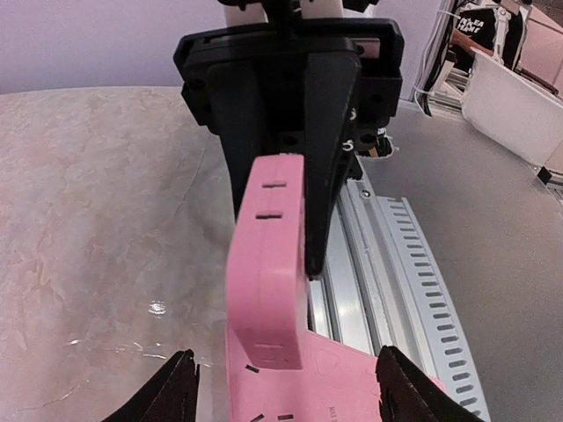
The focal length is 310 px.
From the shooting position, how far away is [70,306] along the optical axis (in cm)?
18.2

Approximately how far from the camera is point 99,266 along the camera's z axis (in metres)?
0.21

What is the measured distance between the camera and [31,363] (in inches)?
5.62

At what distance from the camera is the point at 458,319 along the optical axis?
8.75 inches

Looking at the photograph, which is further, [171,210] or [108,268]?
[171,210]

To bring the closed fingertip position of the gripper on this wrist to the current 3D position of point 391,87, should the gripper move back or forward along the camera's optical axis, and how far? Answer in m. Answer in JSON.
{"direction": "forward", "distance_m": 0.031}

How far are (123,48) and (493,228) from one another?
66.4 centimetres

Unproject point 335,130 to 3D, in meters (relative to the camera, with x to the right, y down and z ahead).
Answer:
(0.017, -0.027, 0.099)

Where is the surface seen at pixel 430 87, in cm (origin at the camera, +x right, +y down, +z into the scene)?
(30.1, -25.3, 55.1)

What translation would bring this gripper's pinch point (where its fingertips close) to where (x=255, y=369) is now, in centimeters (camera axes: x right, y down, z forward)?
(-1.5, 3.0, 5.0)

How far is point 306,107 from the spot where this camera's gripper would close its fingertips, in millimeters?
86

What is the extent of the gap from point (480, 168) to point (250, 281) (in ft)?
1.63

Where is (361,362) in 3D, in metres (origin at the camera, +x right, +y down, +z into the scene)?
(0.042, 0.080, 0.147)

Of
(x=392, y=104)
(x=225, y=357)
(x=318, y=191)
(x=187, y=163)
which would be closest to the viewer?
(x=318, y=191)

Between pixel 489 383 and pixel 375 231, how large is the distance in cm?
17.4

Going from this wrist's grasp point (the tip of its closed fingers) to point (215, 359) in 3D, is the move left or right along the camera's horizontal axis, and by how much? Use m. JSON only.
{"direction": "left", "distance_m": 0.044}

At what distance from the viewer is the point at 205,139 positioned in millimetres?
361

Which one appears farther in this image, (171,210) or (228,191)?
(228,191)

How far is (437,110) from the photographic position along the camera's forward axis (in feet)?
1.90

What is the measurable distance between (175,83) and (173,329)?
49.3cm

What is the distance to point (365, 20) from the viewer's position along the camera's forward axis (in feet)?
0.36

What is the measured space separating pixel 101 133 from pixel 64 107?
13.3 centimetres

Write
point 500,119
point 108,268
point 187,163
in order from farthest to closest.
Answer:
point 500,119, point 187,163, point 108,268

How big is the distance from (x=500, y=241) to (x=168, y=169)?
387 millimetres

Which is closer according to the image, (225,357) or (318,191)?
(318,191)

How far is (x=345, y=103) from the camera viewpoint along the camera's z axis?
0.326 ft

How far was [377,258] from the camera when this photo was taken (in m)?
0.26
